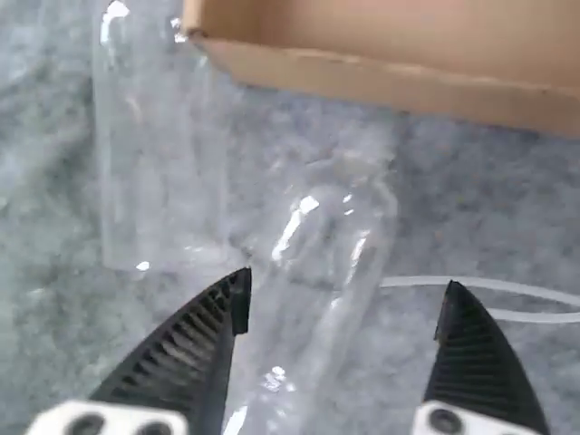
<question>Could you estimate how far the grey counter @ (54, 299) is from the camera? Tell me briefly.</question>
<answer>It's about 0.177 meters away.</answer>
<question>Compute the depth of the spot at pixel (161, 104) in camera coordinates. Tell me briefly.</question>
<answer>That's 0.164 meters.</answer>
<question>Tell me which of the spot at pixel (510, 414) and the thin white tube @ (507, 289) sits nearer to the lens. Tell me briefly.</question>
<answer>The spot at pixel (510, 414) is closer to the camera.</answer>
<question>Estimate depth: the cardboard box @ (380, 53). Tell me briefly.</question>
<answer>0.161 meters from the camera.</answer>
